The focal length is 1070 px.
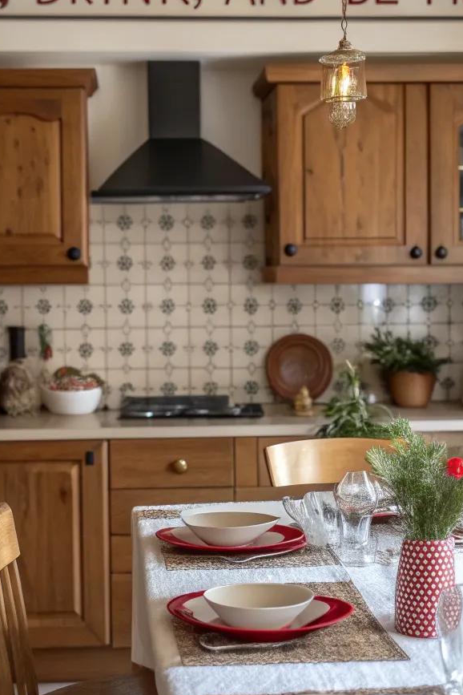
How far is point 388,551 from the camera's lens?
7.26 ft

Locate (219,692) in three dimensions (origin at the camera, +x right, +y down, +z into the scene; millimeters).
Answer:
(-17, 481, 1511)

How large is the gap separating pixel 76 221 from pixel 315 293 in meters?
1.04

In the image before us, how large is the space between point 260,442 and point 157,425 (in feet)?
1.17

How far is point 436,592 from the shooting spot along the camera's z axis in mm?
1727

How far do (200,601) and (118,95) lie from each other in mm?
2644

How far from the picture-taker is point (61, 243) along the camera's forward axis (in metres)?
3.71

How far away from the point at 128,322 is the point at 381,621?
252cm

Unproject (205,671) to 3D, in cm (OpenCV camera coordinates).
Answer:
(-4, 47, 158)

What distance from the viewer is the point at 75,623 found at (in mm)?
3635

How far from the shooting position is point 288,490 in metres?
2.76

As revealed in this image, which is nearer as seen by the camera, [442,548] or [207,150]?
[442,548]

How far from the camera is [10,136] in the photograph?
3.68 metres

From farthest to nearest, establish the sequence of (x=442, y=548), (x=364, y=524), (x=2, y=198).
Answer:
(x=2, y=198) → (x=364, y=524) → (x=442, y=548)

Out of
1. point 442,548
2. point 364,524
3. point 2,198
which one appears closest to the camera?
point 442,548

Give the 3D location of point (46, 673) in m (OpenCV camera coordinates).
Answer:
(-0.63, 1.11, 3.67)

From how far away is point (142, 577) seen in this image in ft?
6.98

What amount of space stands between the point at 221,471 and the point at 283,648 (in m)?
1.98

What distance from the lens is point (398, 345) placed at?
4108 millimetres

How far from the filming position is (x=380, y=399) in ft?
13.7

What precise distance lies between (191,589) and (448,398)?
251 centimetres

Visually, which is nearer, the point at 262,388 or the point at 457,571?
the point at 457,571
